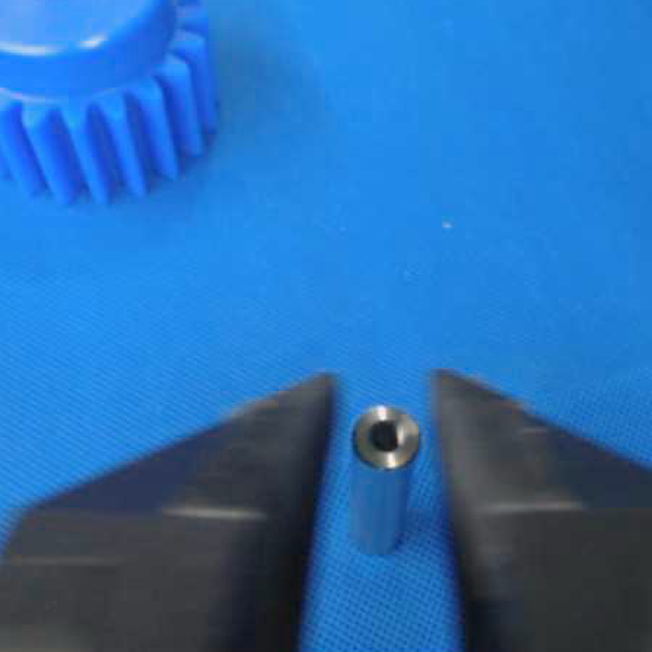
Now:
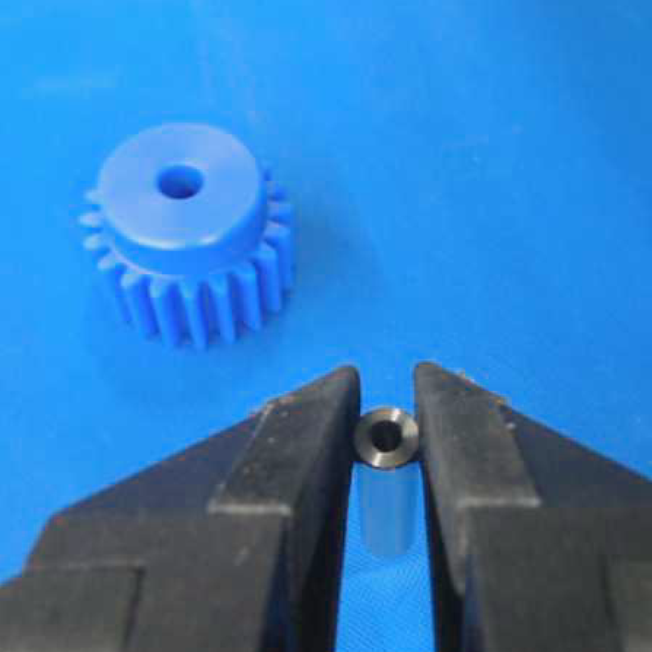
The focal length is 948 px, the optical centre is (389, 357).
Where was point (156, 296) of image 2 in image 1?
[32, 126]
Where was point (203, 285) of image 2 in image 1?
[93, 108]
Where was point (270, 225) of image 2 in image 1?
[180, 34]
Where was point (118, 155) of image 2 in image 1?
out of view
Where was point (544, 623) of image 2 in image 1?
on the gripper
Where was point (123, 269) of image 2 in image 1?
out of view
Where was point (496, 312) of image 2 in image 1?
[473, 147]
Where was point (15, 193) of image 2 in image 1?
out of view
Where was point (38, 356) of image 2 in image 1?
out of view
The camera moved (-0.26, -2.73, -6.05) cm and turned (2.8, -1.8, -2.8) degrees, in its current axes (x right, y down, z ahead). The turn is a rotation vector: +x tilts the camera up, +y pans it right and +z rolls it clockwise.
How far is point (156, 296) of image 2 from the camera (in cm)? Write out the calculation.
In image 1: (32, 126)
Lens distortion: small
With the camera's turn undone = (32, 126) rotated by (-2.8, 1.8, 2.8) degrees = (80, 161)
Shift in y = 161 − 296 = -135 px
Pixels from centre = 161 − 357 = -196 px
Depth = (focal length × move down − pixels from centre × move ahead) ÷ shift = (948 × (-2.73) − (-196) × (-6.05)) ÷ (-135) = (-2588.04 − 1185.8) ÷ (-135) = -3773.84 ÷ (-135) = 28.0 cm
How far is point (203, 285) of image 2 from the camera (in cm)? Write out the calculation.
In image 1: (93, 108)
Lens distortion: small
With the camera's turn undone = (93, 108) rotated by (-2.8, 1.8, 2.8) degrees = (140, 146)
Shift in y = 146 − 285 = -139 px
Pixels from centre = 146 − 357 = -211 px
Depth = (focal length × move down − pixels from centre × move ahead) ÷ shift = (948 × (-2.73) − (-211) × (-6.05)) ÷ (-139) = (-2588.04 − 1276.55) ÷ (-139) = -3864.59 ÷ (-139) = 27.8 cm
